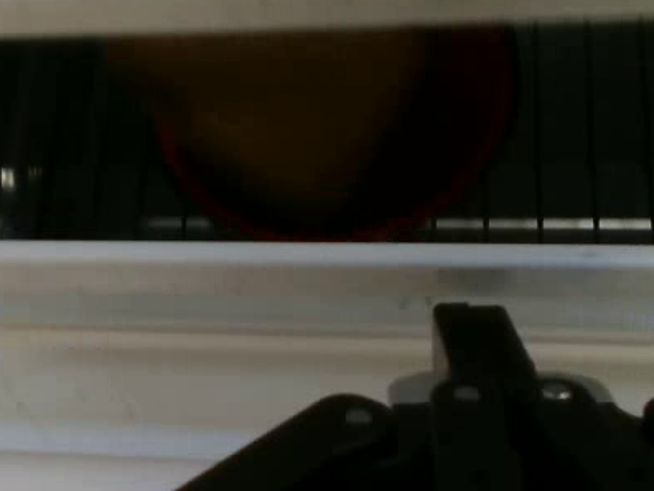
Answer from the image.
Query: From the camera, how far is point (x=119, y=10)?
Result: 0.199 metres
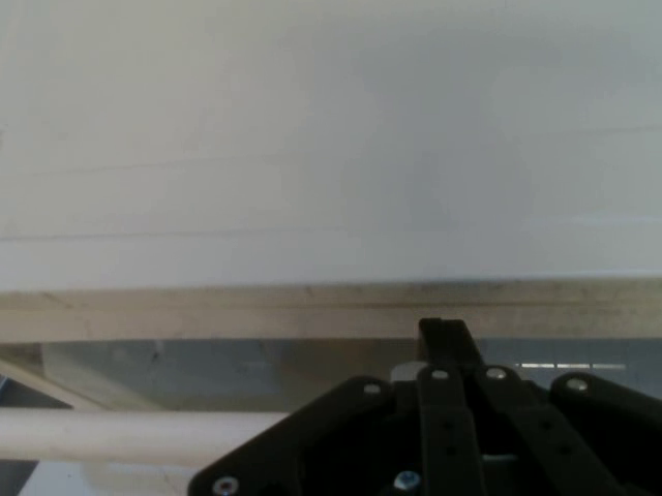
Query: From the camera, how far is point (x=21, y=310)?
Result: 0.246 metres
